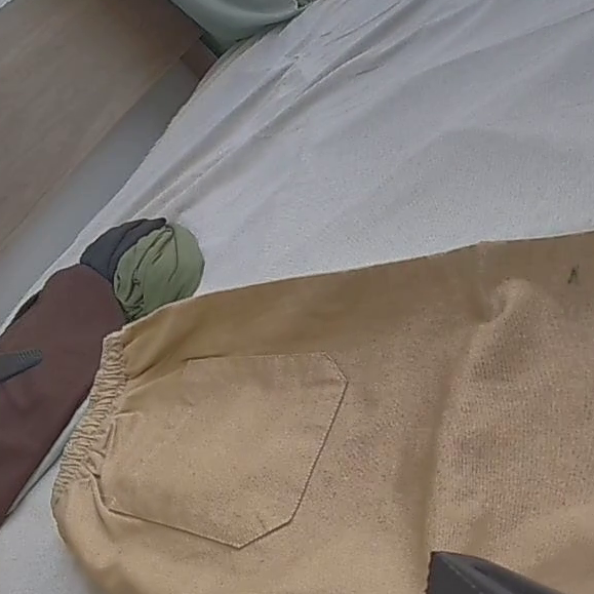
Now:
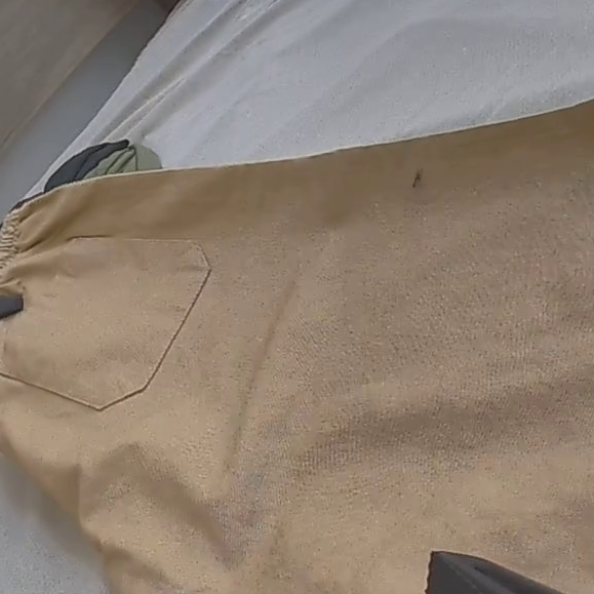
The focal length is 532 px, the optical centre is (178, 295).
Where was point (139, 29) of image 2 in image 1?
[170, 94]
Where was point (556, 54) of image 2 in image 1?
[593, 182]
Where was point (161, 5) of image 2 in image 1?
[192, 71]
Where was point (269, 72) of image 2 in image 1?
[307, 162]
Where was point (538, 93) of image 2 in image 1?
[575, 224]
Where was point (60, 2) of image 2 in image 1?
[94, 66]
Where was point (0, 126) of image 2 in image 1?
[33, 188]
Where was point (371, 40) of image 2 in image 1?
[410, 142]
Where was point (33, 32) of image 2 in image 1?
[67, 95]
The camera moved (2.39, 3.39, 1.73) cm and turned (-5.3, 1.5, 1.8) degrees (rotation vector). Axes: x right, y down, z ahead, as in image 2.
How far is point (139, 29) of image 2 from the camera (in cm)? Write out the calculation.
In image 1: (170, 94)
Lens distortion: too large to triangulate
Estimated depth ≈ 126.8 cm
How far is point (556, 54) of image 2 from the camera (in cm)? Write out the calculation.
In image 1: (593, 182)
Lens distortion: too large to triangulate
Estimated depth ≈ 23.1 cm
